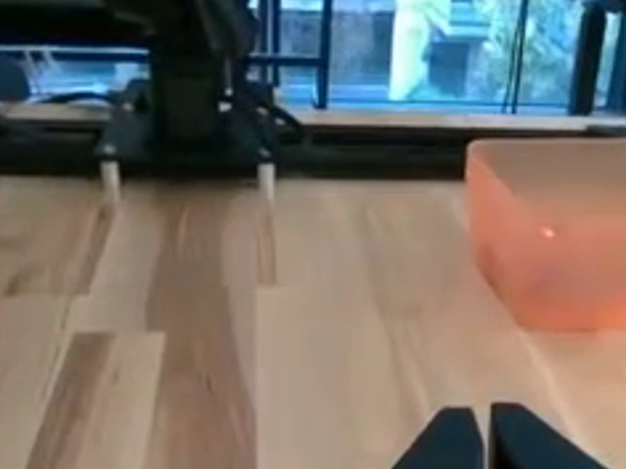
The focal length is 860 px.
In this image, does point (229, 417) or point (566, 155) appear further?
point (566, 155)

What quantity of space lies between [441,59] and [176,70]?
2.93 meters

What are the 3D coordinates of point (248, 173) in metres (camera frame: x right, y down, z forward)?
(-0.045, -0.043, 0.643)

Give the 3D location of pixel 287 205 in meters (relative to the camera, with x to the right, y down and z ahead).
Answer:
(-0.015, -0.019, 0.597)

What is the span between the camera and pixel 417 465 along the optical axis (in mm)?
84

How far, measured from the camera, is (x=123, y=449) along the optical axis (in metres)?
0.35

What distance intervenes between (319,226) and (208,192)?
0.10 m

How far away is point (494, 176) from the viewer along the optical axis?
1.559 ft

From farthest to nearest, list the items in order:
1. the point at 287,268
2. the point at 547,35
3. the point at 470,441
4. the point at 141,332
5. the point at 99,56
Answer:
the point at 547,35 → the point at 99,56 → the point at 287,268 → the point at 141,332 → the point at 470,441

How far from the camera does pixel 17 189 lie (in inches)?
24.10

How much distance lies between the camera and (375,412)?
14.81 inches

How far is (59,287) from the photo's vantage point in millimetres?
480

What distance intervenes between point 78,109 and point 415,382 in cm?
44.8

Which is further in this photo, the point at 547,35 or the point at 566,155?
the point at 547,35

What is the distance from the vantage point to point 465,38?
3372mm

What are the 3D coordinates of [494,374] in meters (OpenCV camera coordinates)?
(0.088, 0.068, 0.405)

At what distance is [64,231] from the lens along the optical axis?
54.8cm

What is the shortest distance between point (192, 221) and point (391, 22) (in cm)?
300.3

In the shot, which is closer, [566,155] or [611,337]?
[611,337]

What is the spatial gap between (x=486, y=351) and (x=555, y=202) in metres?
0.14

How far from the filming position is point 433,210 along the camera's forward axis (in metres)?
0.60

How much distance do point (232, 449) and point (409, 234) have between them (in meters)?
0.24

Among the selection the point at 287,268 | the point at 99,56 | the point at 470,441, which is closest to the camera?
the point at 470,441
